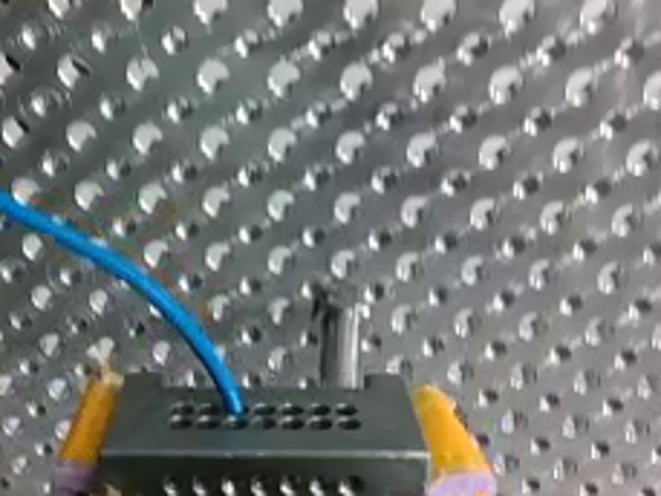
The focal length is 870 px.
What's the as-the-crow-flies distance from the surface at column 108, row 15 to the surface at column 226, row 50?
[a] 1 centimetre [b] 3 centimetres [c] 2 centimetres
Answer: b
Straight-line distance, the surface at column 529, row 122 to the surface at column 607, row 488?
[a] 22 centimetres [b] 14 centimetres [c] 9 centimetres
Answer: b
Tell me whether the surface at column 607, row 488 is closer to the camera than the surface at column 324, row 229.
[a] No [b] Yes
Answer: a
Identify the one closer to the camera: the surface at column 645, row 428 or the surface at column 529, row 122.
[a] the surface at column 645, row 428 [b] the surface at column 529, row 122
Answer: b
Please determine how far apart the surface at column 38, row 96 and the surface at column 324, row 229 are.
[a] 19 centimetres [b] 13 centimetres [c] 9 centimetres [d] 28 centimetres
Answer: c
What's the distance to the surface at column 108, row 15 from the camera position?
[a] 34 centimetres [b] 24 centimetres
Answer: b
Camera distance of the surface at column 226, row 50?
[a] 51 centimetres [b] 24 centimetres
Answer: b
